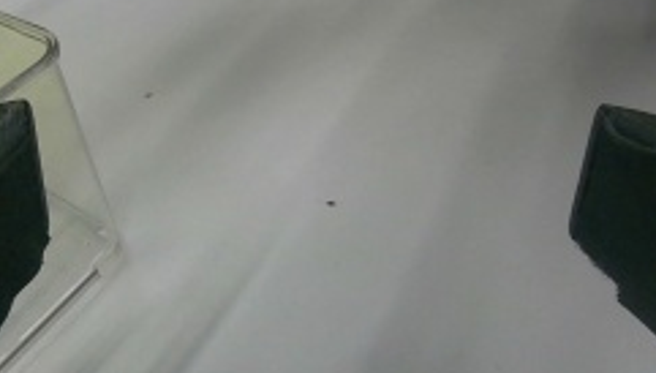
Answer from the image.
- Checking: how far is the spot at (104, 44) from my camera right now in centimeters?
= 26.9
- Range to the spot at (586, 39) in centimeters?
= 27.1
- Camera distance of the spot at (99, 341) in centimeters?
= 16.6
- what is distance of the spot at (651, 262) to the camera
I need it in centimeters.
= 8.4
